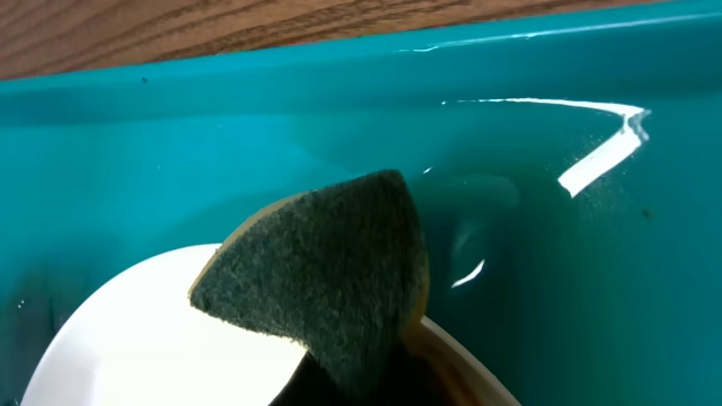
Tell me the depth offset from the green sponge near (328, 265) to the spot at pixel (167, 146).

6.0 centimeters

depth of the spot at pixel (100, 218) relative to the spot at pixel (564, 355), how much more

6.0 centimeters

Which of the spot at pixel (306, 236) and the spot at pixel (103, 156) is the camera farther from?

The spot at pixel (103, 156)

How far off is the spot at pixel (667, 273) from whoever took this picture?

8.1 centimeters

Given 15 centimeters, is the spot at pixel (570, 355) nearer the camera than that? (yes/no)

Yes

